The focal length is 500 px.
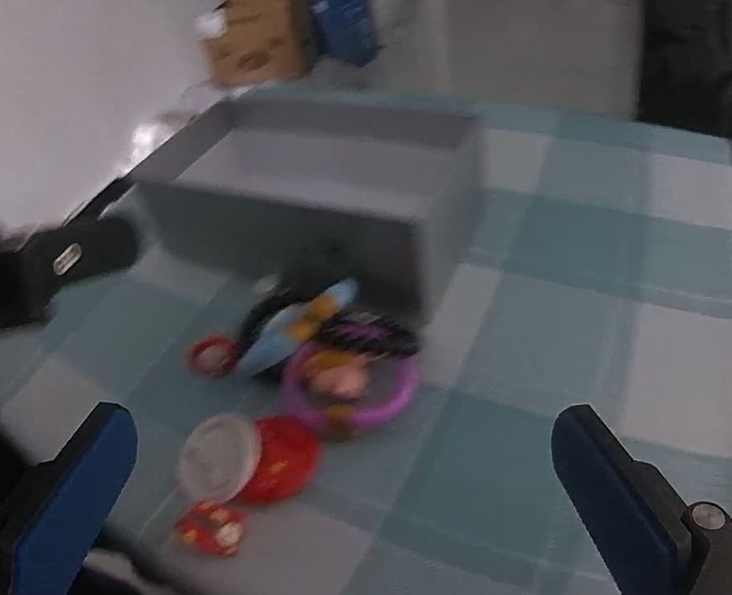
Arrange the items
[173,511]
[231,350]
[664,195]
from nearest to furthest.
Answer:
[173,511], [231,350], [664,195]

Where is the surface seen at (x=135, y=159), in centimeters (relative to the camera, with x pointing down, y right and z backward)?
(-33.6, -57.2, -111.8)

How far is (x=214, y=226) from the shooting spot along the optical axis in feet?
0.831

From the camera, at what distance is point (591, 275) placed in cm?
24.0

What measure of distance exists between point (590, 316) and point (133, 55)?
3.988 ft

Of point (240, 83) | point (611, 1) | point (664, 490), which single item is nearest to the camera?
point (664, 490)

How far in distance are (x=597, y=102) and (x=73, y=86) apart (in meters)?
1.309

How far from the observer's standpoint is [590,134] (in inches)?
12.92

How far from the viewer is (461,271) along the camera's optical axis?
0.849 feet

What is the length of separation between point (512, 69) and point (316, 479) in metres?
1.446

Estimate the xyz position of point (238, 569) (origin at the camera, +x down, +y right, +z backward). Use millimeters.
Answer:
(105, -47, -168)

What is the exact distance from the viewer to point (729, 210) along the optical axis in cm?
25.1

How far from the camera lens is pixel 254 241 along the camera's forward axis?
0.248m

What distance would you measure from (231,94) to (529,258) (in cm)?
113.1

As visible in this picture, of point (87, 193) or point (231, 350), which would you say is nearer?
point (231, 350)

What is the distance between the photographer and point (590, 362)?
0.679 feet

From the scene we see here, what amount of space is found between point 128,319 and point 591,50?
1647 millimetres

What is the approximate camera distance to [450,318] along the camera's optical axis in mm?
239

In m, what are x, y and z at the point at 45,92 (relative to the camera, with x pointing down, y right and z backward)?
(-0.442, -0.705, -0.871)

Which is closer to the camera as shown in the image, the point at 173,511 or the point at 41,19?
the point at 173,511

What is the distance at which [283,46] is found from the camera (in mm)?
1121

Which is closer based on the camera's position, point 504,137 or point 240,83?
point 504,137

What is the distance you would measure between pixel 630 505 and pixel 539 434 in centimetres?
12.2
